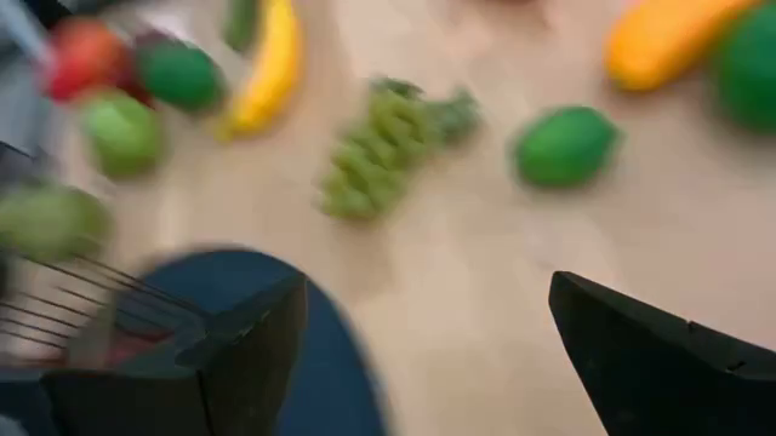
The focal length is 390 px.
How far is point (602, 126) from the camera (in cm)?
25.6
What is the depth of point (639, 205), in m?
0.268
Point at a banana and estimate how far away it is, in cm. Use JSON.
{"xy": [260, 102], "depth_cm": 38.5}
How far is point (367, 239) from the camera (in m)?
0.321
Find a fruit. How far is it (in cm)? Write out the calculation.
Pixel: (564, 145)
Opposite edges: (530, 181), (598, 112)
Span in pixels = √((598 − 530)² + (181 − 112)²) = 97 px
Physical span ≈ 6.3 cm
Depth = focal length × physical span ÷ span in pixels = 390 × 6.3 ÷ 97 = 25.3 cm
